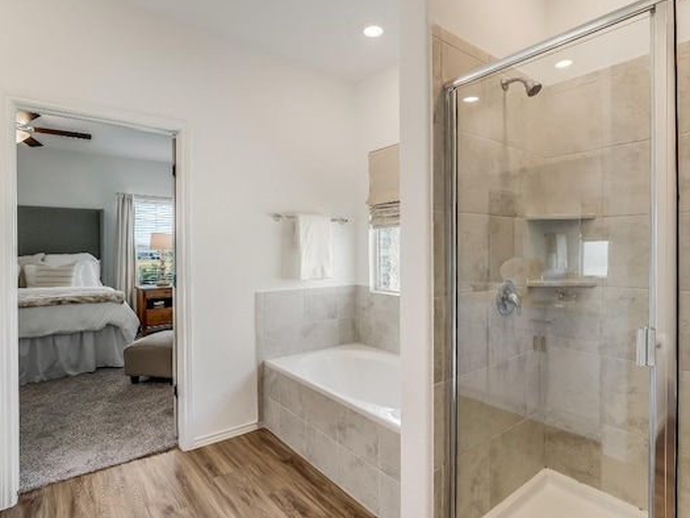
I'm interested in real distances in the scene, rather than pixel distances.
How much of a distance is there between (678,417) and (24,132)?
17.0 feet

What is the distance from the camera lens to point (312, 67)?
3225 millimetres

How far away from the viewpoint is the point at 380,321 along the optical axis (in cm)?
330

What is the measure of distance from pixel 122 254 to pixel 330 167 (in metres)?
4.24

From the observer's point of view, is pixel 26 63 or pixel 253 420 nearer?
pixel 26 63

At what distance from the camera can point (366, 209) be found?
3.44m

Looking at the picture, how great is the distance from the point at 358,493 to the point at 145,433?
1636 millimetres

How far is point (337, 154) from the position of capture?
3406mm

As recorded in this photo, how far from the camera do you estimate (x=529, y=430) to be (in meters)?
1.92

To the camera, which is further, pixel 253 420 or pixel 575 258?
pixel 253 420

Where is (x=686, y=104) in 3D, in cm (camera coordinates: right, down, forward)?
(115, -52, 135)

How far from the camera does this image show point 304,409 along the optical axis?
2587 millimetres

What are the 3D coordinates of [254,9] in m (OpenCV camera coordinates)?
(-0.54, -1.50, 2.49)

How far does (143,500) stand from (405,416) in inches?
60.6

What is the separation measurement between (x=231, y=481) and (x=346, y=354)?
1.18m

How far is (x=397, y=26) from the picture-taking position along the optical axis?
2.62 metres

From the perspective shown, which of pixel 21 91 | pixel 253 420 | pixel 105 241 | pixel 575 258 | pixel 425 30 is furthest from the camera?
pixel 105 241

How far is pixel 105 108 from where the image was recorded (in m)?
2.40

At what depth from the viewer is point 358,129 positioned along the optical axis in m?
3.46

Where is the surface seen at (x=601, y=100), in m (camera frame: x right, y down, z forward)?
(1.08, -0.67, 1.71)

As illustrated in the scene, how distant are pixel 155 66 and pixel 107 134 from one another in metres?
2.89

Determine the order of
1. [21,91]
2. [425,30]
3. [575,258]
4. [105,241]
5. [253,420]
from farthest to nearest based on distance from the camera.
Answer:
[105,241] → [253,420] → [21,91] → [575,258] → [425,30]
